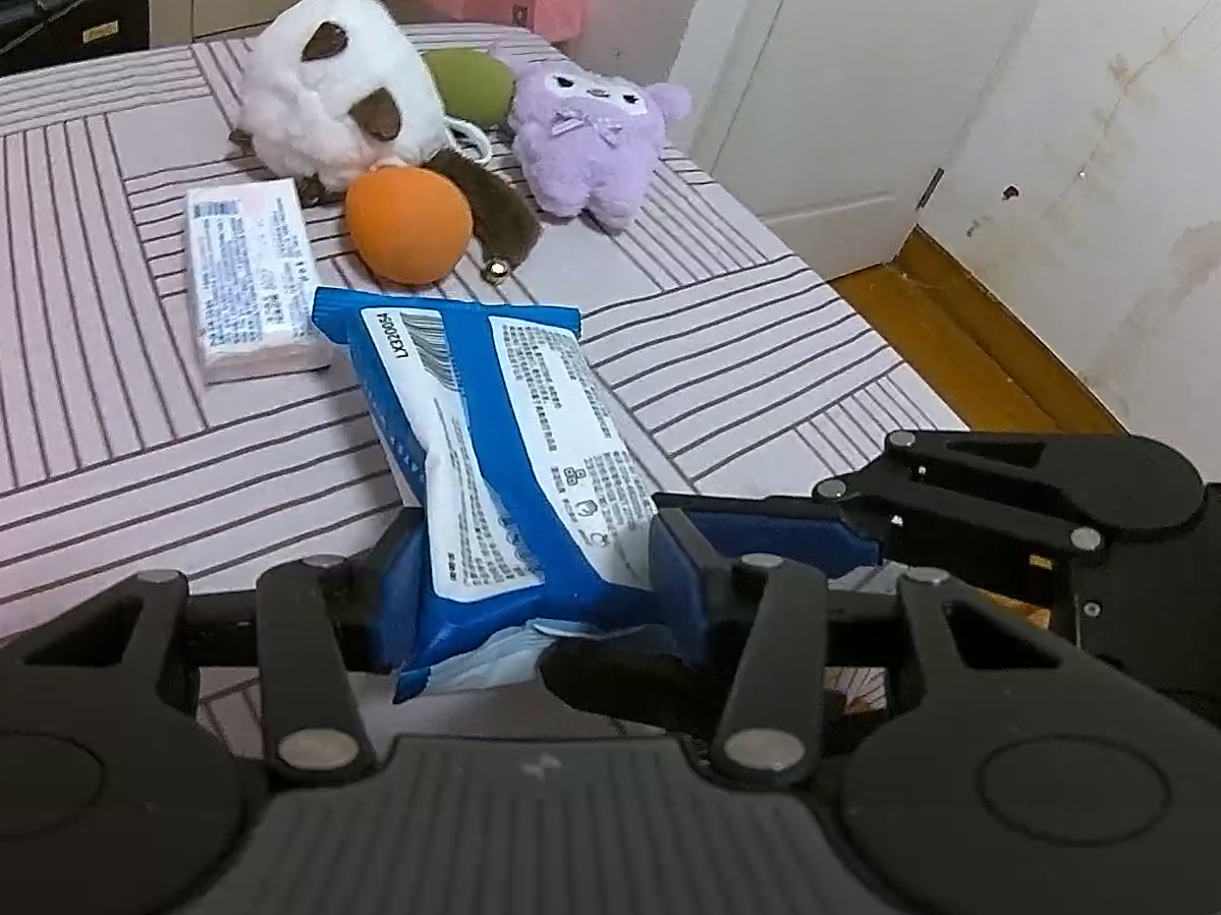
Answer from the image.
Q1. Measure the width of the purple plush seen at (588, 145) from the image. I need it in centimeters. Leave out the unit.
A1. 6.4

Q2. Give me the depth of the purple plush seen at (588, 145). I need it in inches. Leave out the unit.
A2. 12.0

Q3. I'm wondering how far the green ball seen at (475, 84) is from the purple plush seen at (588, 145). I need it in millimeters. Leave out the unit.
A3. 62

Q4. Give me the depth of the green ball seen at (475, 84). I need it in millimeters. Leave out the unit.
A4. 324

